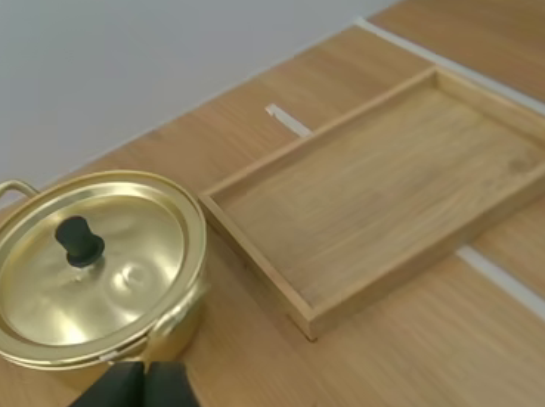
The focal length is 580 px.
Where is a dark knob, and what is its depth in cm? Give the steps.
Position in the image: (86, 247)
Opposite edges: (61, 222), (95, 261)
Size in pixels = √((95 − 61)² + (261 − 222)²) = 52 px
True size ≈ 3.4 cm
Distance = focal length × true size / size in pixels = 580 × 3.4 / 52 = 37.9 cm
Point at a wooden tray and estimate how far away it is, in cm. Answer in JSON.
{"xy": [355, 207], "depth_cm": 45.5}
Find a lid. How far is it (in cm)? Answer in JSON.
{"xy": [73, 280], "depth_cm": 37.5}
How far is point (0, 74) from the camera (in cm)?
49.0
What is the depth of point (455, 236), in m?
0.408
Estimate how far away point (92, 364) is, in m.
0.340
